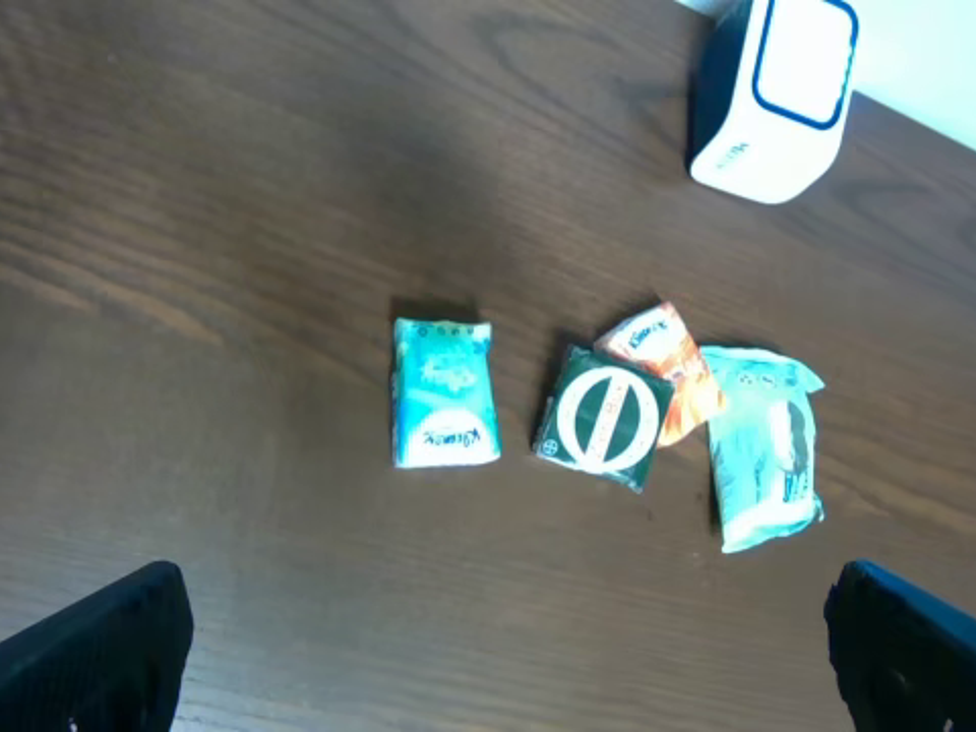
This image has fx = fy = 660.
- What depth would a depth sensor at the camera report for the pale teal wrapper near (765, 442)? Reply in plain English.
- Estimated at 38.9 cm.
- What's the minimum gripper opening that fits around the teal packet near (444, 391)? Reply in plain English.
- Roughly 5.1 cm.
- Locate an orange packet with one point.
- (653, 348)
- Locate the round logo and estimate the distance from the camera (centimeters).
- (604, 415), 35.8 cm
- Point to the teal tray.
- I can't spot any teal tray.
